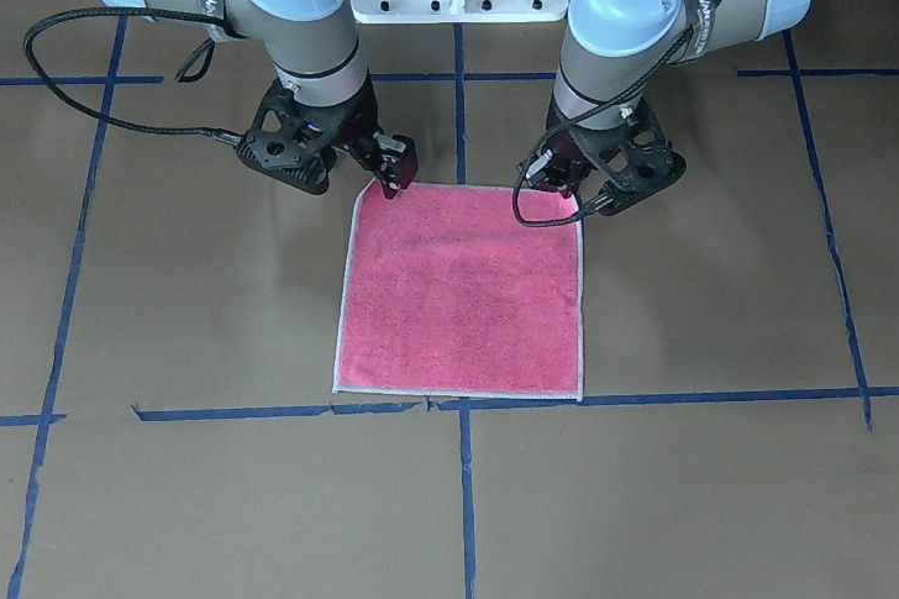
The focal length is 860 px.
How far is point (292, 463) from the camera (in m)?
0.805
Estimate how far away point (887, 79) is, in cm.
101.7
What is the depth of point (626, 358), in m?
0.859
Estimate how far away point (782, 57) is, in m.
1.025
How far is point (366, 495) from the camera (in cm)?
79.5
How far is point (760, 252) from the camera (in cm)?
91.7
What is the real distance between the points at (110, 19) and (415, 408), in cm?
60.6
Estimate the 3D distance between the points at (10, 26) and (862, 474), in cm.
105.6
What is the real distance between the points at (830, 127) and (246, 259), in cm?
66.7
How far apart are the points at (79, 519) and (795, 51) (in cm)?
91.9
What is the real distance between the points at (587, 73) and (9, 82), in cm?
70.0
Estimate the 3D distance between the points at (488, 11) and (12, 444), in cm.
68.5
